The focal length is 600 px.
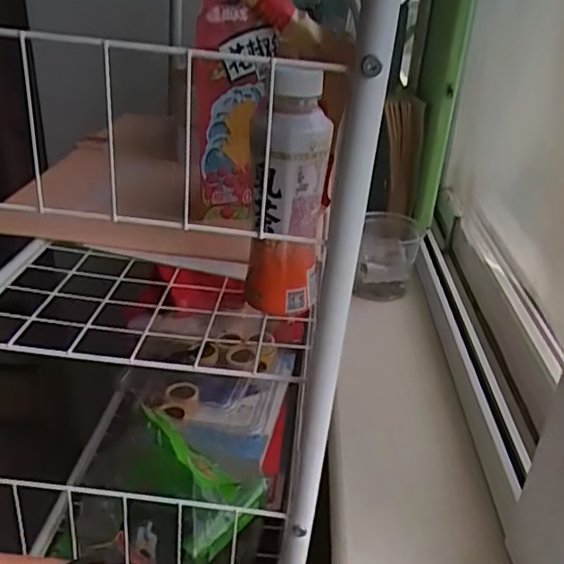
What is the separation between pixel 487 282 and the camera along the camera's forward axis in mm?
823

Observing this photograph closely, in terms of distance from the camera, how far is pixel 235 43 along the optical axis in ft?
1.587

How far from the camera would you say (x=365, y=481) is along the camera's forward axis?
0.627 meters

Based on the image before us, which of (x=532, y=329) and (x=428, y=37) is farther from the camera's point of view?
(x=428, y=37)

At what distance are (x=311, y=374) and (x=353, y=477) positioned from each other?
0.871ft

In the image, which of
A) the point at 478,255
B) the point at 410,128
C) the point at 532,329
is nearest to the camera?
the point at 532,329

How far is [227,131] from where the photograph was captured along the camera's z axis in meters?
0.551

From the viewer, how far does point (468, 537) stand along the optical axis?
54.6 cm

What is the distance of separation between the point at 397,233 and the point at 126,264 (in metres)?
0.508

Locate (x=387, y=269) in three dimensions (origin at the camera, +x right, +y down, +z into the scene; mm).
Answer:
(152, -19, 867)

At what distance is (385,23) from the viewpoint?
0.276 metres

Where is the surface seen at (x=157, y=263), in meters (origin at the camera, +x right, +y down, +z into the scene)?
(-0.111, -0.016, 0.537)

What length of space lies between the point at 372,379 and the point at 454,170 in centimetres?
42.9

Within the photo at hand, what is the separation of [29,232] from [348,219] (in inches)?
12.84

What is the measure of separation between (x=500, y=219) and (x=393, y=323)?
0.205m

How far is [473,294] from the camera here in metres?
0.843

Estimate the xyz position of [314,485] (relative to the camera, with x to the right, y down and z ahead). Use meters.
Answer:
(0.024, 0.148, 0.438)

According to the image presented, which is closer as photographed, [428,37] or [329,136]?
[329,136]

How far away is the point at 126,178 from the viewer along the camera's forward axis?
753mm

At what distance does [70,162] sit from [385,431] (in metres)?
0.501

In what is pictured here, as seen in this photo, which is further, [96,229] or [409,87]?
[409,87]

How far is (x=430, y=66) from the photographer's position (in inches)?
36.25

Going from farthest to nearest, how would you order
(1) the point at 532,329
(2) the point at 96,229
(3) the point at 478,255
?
(3) the point at 478,255, (1) the point at 532,329, (2) the point at 96,229
